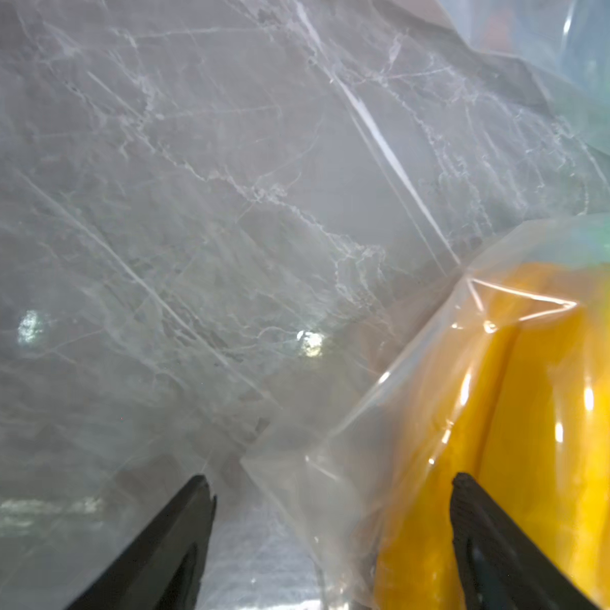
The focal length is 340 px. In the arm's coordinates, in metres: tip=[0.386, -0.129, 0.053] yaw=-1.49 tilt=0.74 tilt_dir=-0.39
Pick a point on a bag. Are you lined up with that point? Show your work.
Bag: pixel (304, 464)
Where the gripper would land, going straight down: (295, 457)
Gap right in the picture ≈ 0.004 m
Gap up in the picture ≈ -0.002 m
Picture right, in the arm's axes = (cos(yaw), sin(yaw)) = (cos(-1.49), sin(-1.49)) = (0.081, -0.997)
Picture up, in the arm's axes = (-sin(yaw), cos(yaw)) = (0.997, 0.081)
Move = gap right · picture right + gap up · picture up = 0.004 · (0.081, -0.997) + (-0.002) · (0.997, 0.081) = (-0.002, -0.004) m
New position = tip + move = (0.386, -0.129) + (-0.002, -0.004) = (0.384, -0.133) m
Length of the move = √((-0.002)² + (-0.004)²) = 0.004 m
Lined up (within 0.02 m)? 0.004 < 0.02, so yes
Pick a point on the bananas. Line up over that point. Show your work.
Bananas: pixel (542, 422)
Where the gripper would land, going straight down: (295, 457)
Gap right in the picture ≈ 0.068 m
Gap up in the picture ≈ 0.015 m
Picture right, in the arm's axes = (cos(yaw), sin(yaw)) = (cos(-1.49), sin(-1.49)) = (0.081, -0.997)
Picture up, in the arm's axes = (-sin(yaw), cos(yaw)) = (0.997, 0.081)
Move = gap right · picture right + gap up · picture up = 0.068 · (0.081, -0.997) + 0.015 · (0.997, 0.081) = (0.020, -0.067) m
New position = tip + move = (0.386, -0.129) + (0.020, -0.067) = (0.406, -0.196) m
Length of the move = √(0.020² + (-0.067)²) = 0.070 m
Lined up to begin with (within 0.02 m)? 0.070 ≥ 0.02, so no
